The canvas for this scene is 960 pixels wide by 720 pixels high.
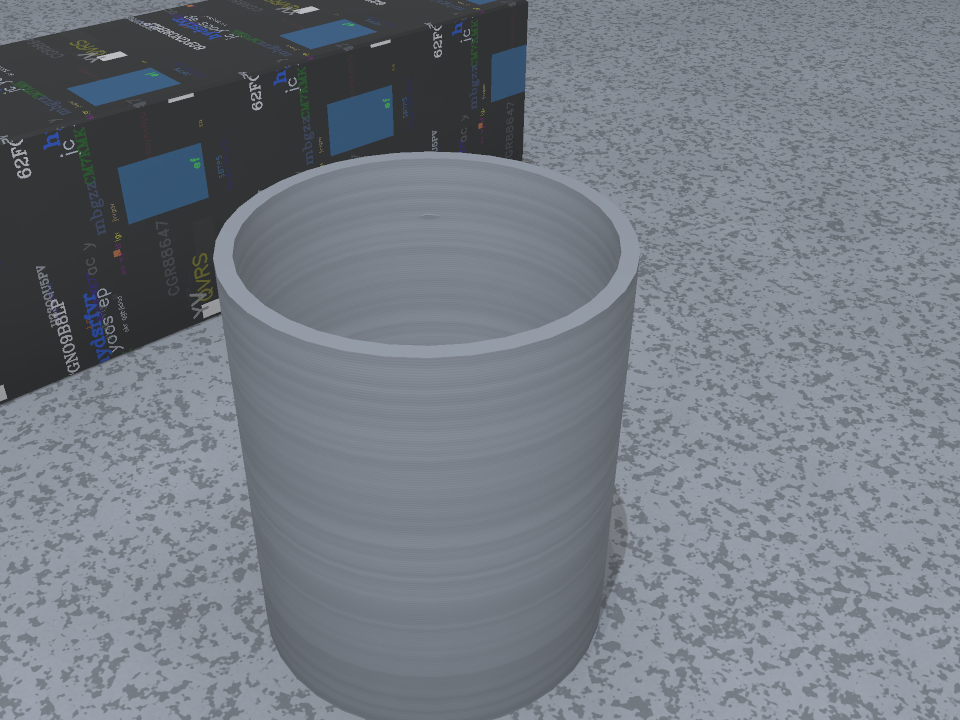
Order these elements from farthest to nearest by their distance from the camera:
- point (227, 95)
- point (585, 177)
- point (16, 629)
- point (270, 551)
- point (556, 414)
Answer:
point (585, 177)
point (227, 95)
point (16, 629)
point (270, 551)
point (556, 414)

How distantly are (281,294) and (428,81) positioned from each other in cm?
14.6

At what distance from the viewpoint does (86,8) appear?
543 millimetres

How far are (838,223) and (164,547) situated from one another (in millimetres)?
244

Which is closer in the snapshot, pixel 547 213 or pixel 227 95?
pixel 547 213

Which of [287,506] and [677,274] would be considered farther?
[677,274]

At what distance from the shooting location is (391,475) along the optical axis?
0.159 metres

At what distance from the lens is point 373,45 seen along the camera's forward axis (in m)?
0.302

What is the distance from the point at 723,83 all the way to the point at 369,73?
215mm

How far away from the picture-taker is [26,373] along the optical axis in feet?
0.889

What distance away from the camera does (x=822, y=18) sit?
543 mm

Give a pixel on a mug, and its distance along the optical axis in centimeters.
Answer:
(435, 452), 15.6 centimeters

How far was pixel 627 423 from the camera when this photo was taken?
26.7cm

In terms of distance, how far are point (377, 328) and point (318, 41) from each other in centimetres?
11.9

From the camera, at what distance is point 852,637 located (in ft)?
0.694

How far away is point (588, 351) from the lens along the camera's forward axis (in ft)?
0.519

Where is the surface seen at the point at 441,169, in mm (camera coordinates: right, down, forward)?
(-7, -36, 201)

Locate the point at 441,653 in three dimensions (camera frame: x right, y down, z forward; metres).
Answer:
(-0.007, 0.050, 0.181)
